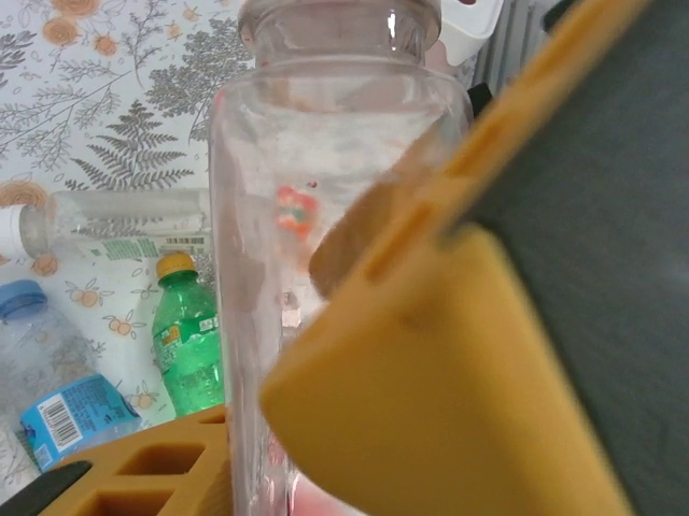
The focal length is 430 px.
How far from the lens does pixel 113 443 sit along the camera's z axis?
7.0cm

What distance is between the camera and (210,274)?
0.38m

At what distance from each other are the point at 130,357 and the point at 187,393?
7.7 cm

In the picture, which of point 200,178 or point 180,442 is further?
point 200,178

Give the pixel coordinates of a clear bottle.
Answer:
(311, 160)

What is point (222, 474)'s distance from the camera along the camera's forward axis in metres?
0.06

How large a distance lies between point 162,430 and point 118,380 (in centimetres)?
30.5

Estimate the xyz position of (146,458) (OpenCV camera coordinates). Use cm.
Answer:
(-3.3, 3.4, 7.1)

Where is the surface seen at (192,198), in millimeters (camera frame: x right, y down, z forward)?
(-135, -55, 385)

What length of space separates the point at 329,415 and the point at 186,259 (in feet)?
1.08

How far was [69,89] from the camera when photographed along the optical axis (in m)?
0.38

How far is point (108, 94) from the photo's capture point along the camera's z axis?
1.293 feet

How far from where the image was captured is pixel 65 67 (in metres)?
0.39

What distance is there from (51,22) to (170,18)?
0.11 metres

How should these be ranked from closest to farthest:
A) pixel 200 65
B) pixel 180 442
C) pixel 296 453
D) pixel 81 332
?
pixel 296 453
pixel 180 442
pixel 81 332
pixel 200 65

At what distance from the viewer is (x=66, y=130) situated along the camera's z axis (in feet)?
1.23

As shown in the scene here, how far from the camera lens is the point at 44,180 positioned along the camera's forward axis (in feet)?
1.17

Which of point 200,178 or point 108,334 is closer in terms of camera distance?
point 108,334
